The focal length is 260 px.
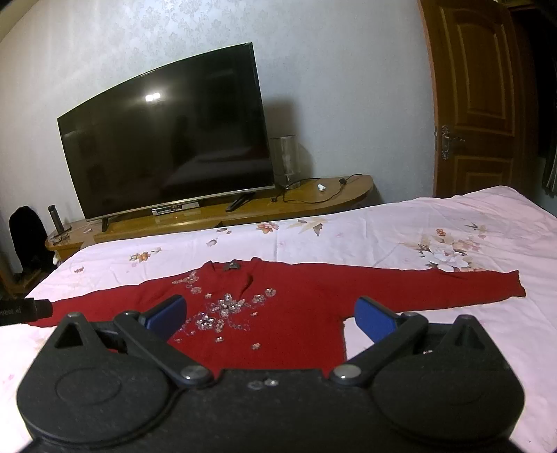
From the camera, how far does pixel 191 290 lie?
1.804ft

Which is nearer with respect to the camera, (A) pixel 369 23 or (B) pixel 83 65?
(A) pixel 369 23

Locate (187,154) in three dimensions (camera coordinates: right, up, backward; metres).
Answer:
(-0.414, 0.396, -1.156)

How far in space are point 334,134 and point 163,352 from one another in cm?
145.0

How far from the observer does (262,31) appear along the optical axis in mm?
1074

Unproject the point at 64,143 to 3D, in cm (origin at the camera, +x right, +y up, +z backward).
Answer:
(-126.3, 56.5, -110.4)

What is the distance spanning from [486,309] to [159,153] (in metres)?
1.37

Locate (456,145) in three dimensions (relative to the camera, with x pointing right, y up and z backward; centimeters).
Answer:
(103.7, 52.2, -113.6)

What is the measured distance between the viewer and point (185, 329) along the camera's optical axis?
44.1 cm

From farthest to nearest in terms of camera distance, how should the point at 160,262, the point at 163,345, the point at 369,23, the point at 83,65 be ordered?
the point at 83,65, the point at 369,23, the point at 160,262, the point at 163,345

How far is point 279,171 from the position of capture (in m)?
1.33

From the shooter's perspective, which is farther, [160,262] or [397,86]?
[397,86]

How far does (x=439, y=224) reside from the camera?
24.86 inches

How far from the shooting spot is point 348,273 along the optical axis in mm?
530

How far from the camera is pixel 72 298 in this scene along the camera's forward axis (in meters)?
0.56

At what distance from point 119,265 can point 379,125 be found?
1.42 m

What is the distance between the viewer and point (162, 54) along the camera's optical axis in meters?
1.13

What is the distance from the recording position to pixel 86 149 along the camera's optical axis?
112.9cm

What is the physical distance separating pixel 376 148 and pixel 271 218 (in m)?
0.77

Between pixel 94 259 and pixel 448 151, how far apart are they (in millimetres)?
1759

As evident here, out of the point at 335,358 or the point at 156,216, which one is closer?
the point at 335,358

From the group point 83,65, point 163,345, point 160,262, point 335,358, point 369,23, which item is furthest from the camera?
point 83,65

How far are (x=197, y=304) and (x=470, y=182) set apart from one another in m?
1.59
